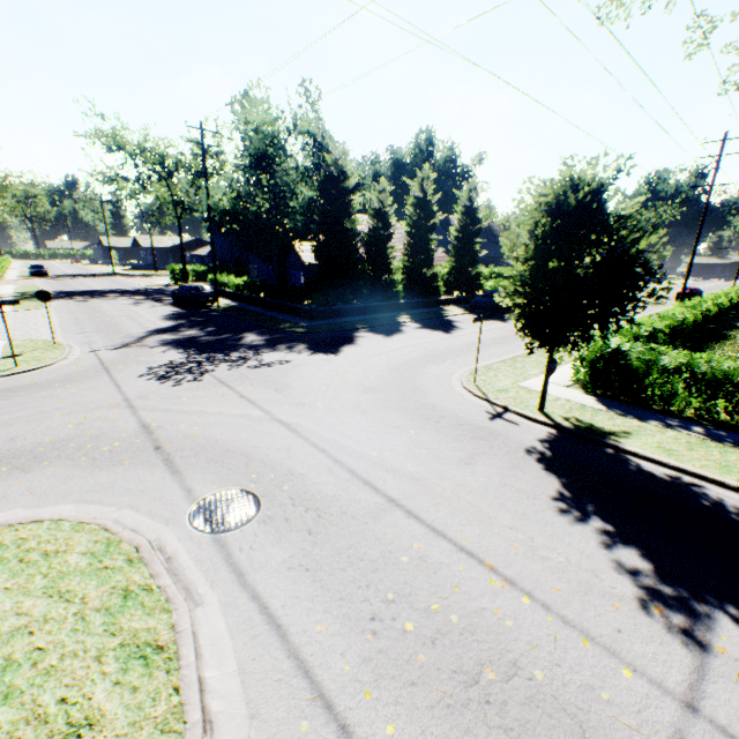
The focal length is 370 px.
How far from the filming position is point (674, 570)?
525 centimetres

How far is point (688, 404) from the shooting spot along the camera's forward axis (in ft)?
34.3

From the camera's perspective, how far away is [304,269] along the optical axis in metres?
39.3

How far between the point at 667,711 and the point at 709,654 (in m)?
1.07

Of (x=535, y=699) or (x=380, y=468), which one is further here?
(x=380, y=468)

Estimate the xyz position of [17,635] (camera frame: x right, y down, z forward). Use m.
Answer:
(-3.84, 2.91, 4.04)

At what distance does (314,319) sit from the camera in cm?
2348

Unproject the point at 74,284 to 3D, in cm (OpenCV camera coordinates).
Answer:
(-3378, -972, 4231)

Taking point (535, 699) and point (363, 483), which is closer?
point (535, 699)

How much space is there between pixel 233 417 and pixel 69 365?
334 inches

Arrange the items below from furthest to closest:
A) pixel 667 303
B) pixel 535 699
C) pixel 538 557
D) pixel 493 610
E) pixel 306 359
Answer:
1. pixel 667 303
2. pixel 306 359
3. pixel 538 557
4. pixel 493 610
5. pixel 535 699

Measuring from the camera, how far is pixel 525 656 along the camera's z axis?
13.3 ft

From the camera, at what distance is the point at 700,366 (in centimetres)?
981

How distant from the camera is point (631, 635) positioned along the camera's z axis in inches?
170

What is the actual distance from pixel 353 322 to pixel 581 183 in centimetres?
1568

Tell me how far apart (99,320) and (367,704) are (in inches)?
993

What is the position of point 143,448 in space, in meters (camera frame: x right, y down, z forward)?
(-4.91, 1.72, 8.04)

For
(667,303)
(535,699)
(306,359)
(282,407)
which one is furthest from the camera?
(667,303)

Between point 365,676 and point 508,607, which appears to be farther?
point 508,607

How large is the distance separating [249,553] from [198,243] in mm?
86817

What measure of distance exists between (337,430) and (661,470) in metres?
7.11

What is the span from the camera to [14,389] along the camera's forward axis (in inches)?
437

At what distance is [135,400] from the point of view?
10.6m
